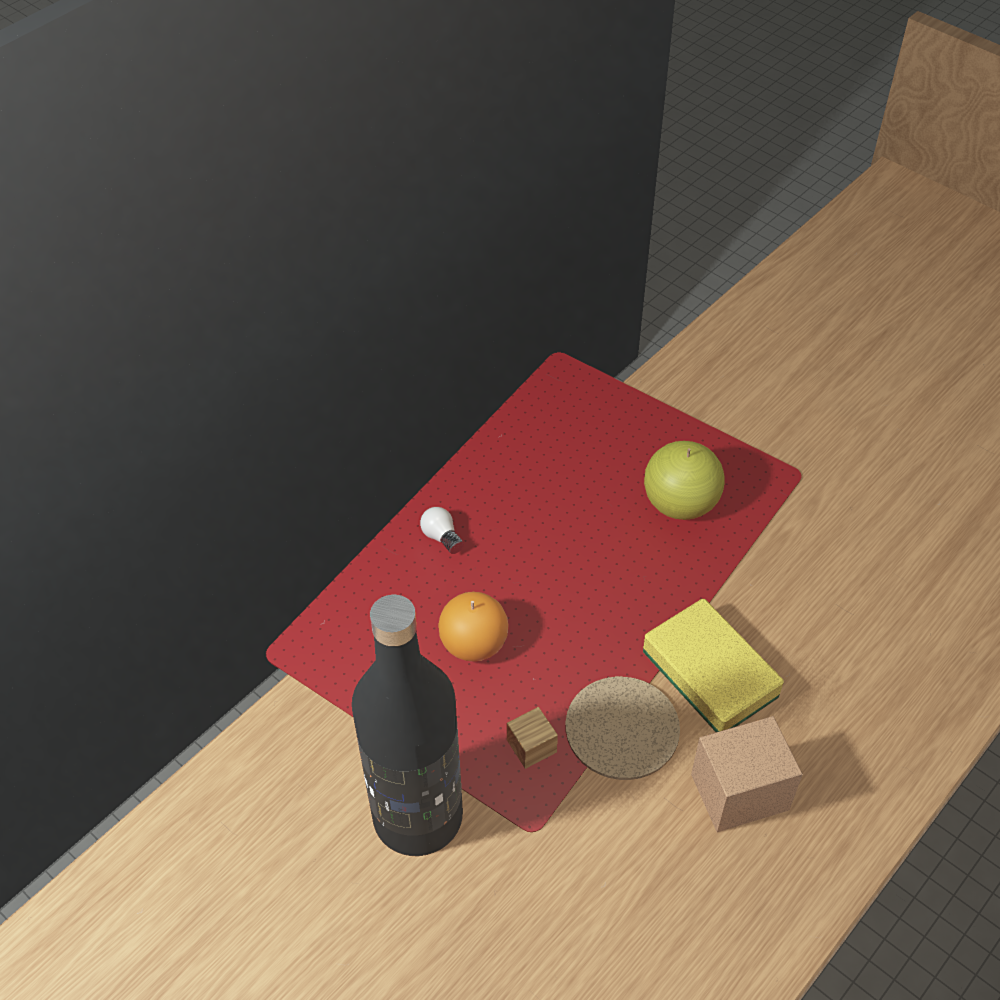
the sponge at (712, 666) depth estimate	1.172 m.
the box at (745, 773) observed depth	1.067 m.
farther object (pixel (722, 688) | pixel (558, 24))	Pixel (558, 24).
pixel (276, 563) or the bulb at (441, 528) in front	The bulb at (441, 528).
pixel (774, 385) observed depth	1.425 m.
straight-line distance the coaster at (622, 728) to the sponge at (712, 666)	0.096 m.
